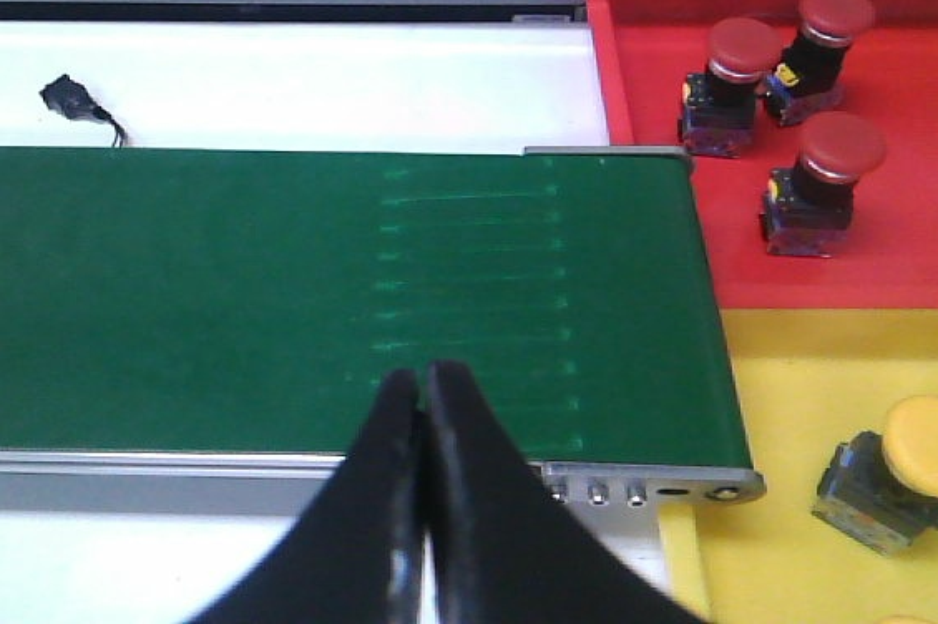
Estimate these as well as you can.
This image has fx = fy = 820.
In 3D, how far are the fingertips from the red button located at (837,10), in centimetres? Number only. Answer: 40.9
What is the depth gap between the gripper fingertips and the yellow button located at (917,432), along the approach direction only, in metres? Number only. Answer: 0.151
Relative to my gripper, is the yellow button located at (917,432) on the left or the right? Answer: right
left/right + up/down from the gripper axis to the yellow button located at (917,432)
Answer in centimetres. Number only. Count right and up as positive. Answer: [17.4, -10.8]
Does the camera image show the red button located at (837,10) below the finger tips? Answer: no
